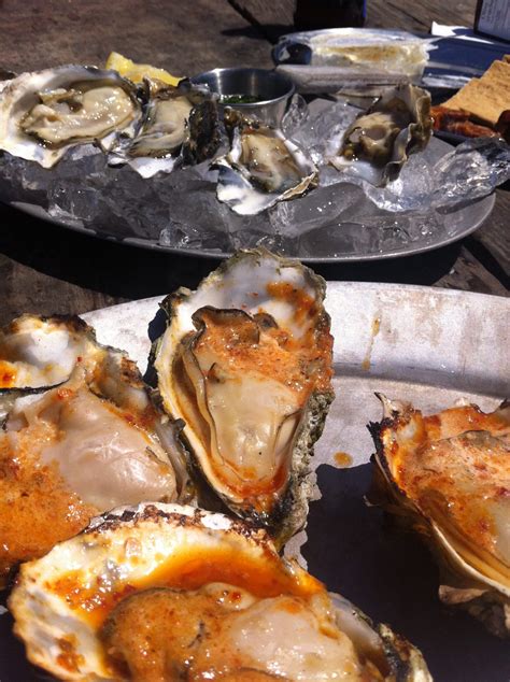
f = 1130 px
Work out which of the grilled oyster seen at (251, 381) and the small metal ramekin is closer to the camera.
grilled oyster
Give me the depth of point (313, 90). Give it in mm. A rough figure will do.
747
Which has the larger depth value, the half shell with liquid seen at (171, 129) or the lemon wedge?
lemon wedge
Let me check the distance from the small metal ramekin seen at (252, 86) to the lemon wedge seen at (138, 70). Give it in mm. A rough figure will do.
71
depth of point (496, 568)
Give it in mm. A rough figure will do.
407
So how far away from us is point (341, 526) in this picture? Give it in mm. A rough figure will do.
440
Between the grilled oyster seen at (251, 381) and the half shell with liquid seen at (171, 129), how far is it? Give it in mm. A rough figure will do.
195
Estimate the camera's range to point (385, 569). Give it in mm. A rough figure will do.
428
